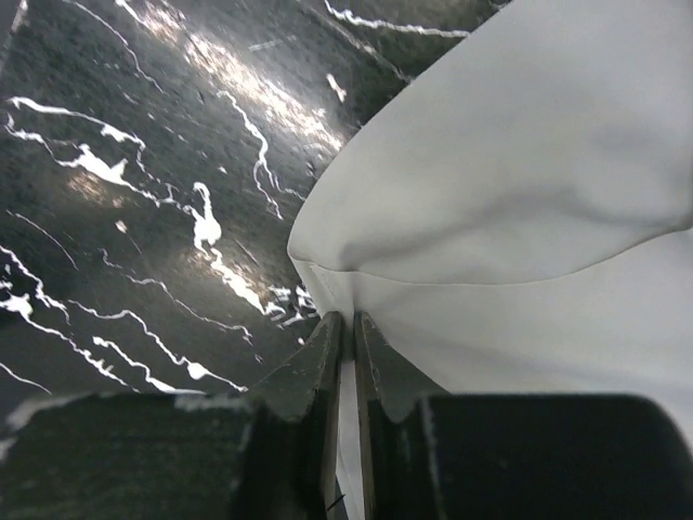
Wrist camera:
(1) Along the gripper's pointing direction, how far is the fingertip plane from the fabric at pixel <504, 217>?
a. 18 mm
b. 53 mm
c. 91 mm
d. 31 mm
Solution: a
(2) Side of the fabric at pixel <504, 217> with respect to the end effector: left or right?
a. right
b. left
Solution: a
